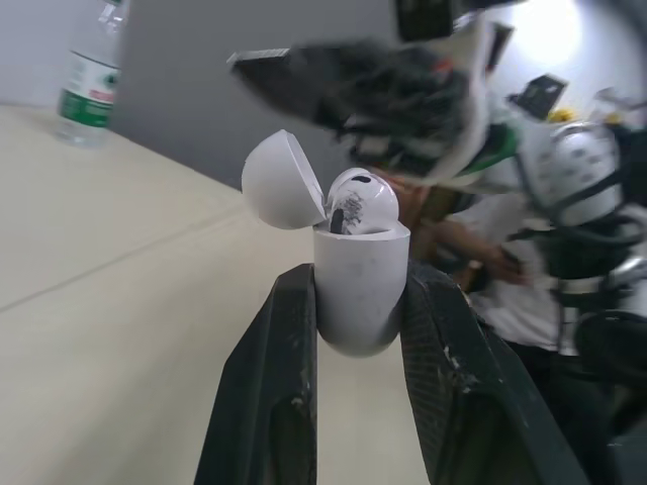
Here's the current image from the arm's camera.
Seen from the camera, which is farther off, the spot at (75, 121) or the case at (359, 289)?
spot at (75, 121)
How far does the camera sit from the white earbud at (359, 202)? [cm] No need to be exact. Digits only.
8
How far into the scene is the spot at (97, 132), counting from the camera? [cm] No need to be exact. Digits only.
57
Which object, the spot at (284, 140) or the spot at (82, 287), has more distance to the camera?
spot at (82, 287)
